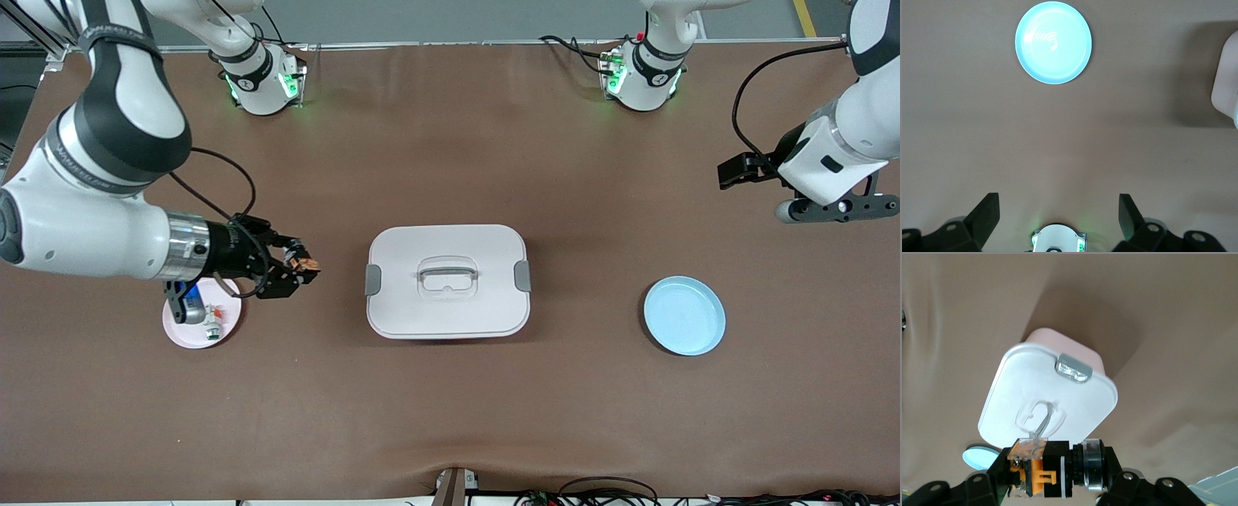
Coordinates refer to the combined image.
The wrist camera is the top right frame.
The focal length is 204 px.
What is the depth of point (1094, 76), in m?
0.521
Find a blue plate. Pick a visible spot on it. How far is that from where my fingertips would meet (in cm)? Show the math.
Where the fingertips would meet: at (1058, 205), depth ≈ 16.4 cm
Blue plate: at (1053, 42), depth ≈ 49.1 cm
Ahead = object depth - fingertip depth = 49.1 - 16.4 = 32.7 cm
Right of the fingertips ≈ -3.4 cm
Down from the fingertips ≈ -26.9 cm
Straight-line distance = √(ahead² + right² + down²) = √(32.7² + (-3.4)² + (-26.9)²) = 42.5 cm
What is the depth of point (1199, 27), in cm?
46.7
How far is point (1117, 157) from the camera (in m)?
0.596
